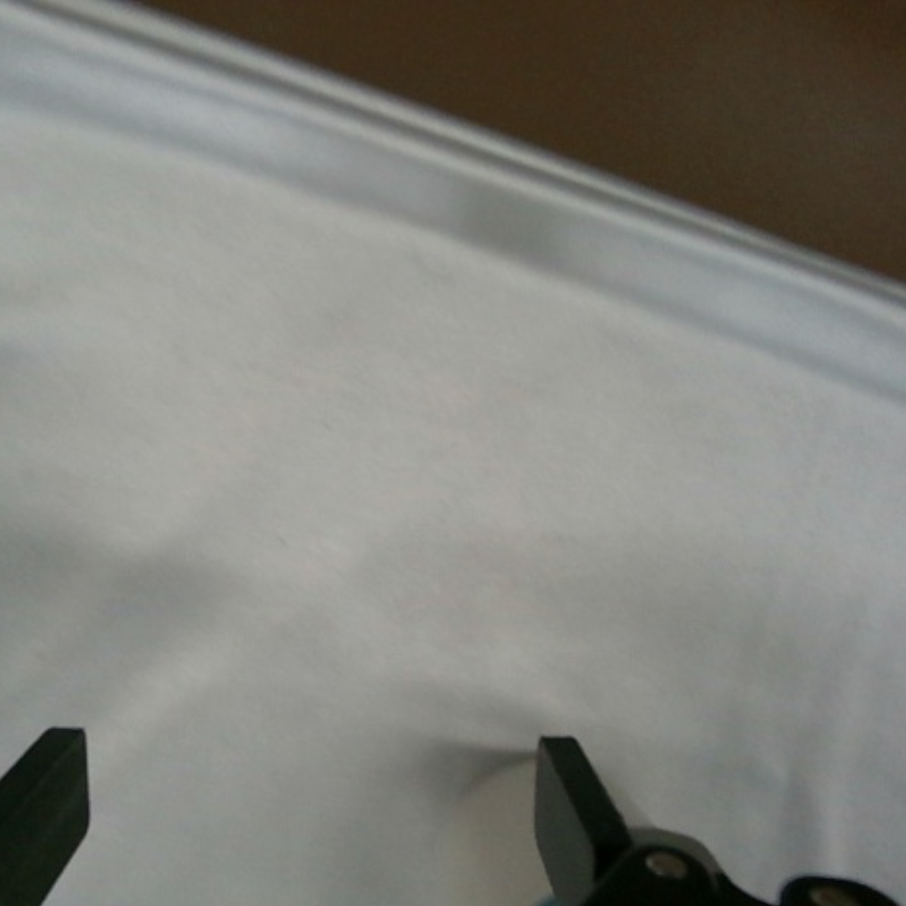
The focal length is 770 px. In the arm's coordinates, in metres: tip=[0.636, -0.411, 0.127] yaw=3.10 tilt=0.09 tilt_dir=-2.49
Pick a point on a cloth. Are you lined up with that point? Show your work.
Cloth: pixel (204, 405)
Spot straight below the gripper: (313, 638)
Offset right in the image: about -0.038 m
Offset up in the image: about 0.087 m
Image right, in the arm's axes = (cos(yaw), sin(yaw)) = (cos(3.10), sin(3.10)) = (-0.999, 0.042)
Image up, in the arm's axes = (-sin(yaw), cos(yaw)) = (-0.042, -0.999)
Move = offset right * image right + offset up * image up = -0.038 * (-0.999, 0.042) + 0.087 * (-0.042, -0.999) = (0.034, -0.089) m
Target = tip + move = (0.636, -0.411) + (0.034, -0.089) = (0.670, -0.500) m
Distance to move = sqrt(0.034^2 + (-0.089)^2) = 0.095 m
Lined up (within 0.02 m)? 0.095 >= 0.02, so no
